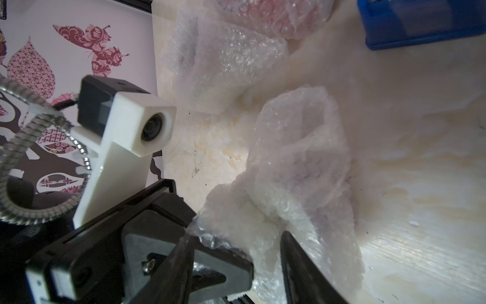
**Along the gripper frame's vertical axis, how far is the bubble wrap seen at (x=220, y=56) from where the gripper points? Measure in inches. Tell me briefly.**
Around 3.4 inches up, I think.

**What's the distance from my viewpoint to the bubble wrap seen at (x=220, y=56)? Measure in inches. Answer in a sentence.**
The depth is 7.1 inches.

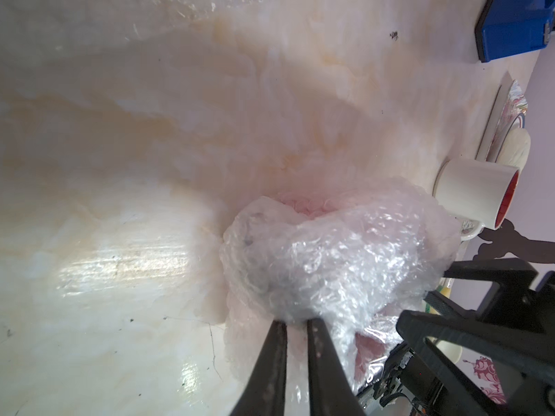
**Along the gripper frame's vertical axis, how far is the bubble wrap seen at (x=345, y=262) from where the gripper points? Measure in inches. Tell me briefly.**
Around 0.6 inches up, I think.

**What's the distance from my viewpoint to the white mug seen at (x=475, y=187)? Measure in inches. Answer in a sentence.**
The depth is 12.2 inches.

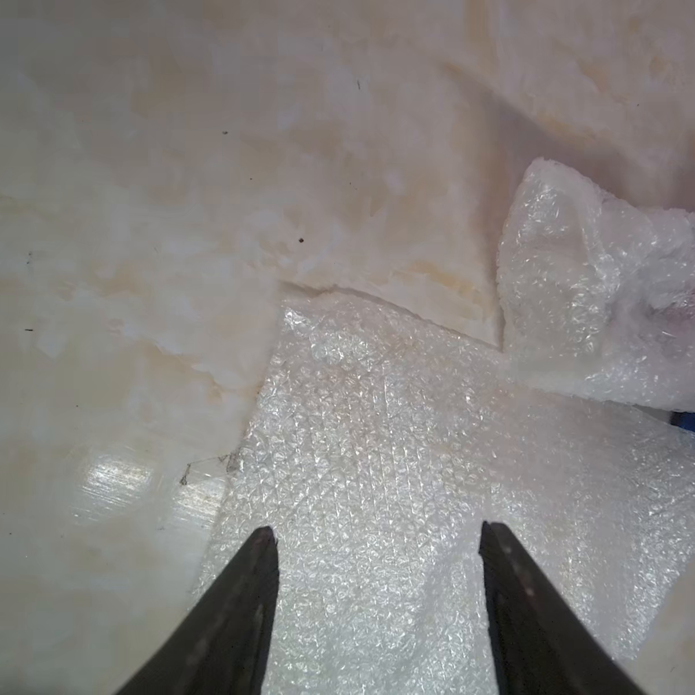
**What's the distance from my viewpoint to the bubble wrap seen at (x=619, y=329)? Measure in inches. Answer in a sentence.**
The depth is 8.7 inches.

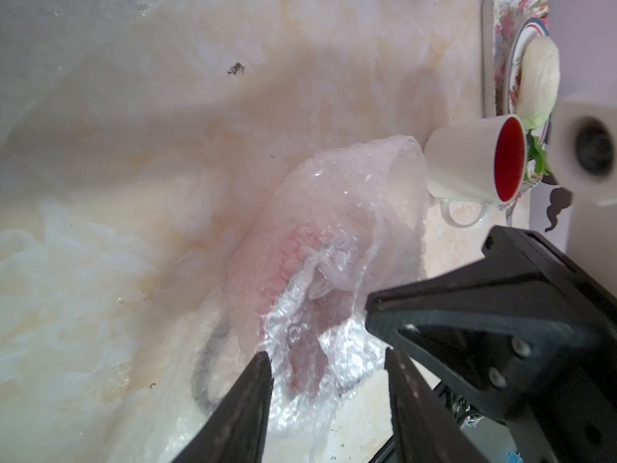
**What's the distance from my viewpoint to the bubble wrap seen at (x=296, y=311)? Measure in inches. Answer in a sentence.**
The depth is 5.0 inches.

